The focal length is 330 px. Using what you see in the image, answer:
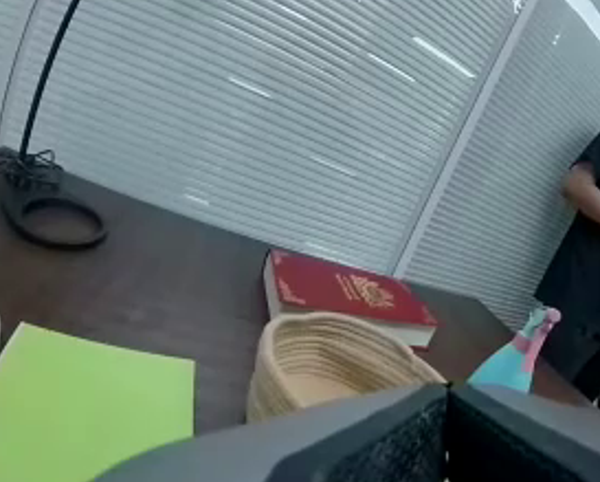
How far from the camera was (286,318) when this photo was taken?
0.330m

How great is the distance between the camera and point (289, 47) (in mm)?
674

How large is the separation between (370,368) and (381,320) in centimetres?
13.3

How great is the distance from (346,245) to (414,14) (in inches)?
23.27

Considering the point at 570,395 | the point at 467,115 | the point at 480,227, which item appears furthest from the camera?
the point at 480,227

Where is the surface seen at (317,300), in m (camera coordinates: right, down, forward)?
(0.022, 0.081, 0.465)

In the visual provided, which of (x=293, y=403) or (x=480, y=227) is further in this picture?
(x=480, y=227)

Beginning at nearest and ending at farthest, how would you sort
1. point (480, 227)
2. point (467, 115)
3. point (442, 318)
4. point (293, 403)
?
1. point (293, 403)
2. point (442, 318)
3. point (467, 115)
4. point (480, 227)

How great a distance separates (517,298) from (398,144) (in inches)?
28.43

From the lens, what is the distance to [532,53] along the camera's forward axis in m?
0.690

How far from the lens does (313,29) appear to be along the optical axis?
662 millimetres

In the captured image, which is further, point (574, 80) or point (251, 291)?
point (574, 80)

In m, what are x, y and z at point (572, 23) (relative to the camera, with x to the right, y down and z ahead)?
(0.753, -0.689, 0.648)

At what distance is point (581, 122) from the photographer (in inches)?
30.17

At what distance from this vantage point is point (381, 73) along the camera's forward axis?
70.4 cm

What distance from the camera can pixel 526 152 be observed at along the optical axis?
31.39 inches

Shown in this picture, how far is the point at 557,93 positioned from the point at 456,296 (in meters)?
0.706

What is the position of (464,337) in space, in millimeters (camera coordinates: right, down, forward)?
(315, 203, 595)

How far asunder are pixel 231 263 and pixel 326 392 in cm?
30.5

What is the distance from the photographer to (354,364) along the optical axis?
0.363 m

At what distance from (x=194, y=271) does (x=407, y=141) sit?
55.5 cm

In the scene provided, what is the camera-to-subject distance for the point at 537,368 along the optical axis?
0.537m
